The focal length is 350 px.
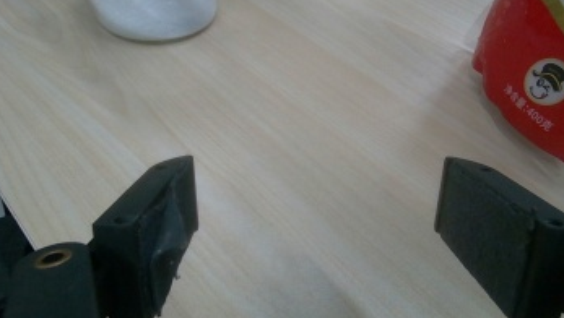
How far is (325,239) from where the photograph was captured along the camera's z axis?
0.148 m

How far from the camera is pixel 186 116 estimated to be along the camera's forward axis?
185 millimetres

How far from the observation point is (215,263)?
138 mm

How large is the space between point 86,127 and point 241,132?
2.99 inches

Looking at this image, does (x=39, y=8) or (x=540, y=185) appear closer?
(x=540, y=185)

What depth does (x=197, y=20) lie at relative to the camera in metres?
0.223

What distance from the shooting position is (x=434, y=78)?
0.742ft

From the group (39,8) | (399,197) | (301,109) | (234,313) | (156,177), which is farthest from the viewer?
(39,8)

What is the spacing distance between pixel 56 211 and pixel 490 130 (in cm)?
22.3

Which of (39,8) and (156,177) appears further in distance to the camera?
(39,8)

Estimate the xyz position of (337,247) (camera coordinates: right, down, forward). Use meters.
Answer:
(0.023, 0.037, 0.147)

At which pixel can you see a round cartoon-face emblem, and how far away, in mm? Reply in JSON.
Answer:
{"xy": [550, 80], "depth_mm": 165}

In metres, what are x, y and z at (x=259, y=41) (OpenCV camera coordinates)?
(-0.015, -0.078, 0.233)

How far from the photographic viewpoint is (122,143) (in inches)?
6.68

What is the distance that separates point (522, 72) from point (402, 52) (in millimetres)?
80

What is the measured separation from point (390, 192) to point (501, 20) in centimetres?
11.7

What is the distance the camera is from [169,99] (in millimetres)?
191

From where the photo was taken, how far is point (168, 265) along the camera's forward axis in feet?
0.253
